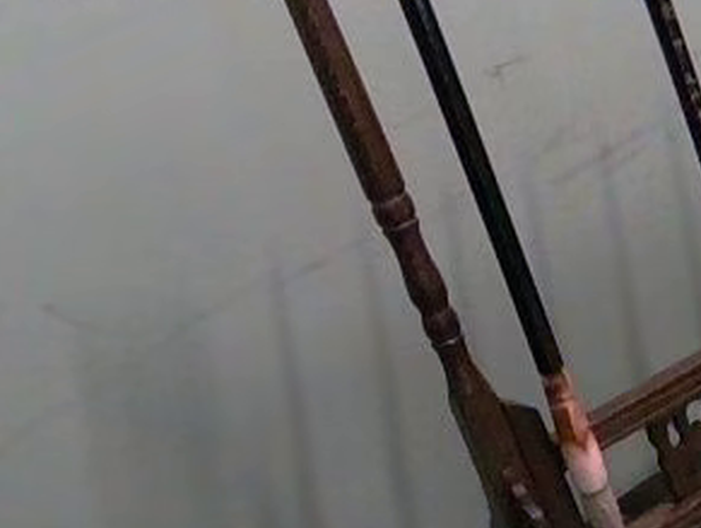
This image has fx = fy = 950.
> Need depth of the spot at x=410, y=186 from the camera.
394 mm
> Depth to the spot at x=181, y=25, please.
358 mm
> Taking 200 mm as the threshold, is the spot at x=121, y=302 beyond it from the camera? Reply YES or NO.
YES
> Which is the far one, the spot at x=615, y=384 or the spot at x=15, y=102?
the spot at x=615, y=384
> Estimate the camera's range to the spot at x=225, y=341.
378 mm
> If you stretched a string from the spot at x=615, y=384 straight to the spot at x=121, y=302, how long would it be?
219 mm
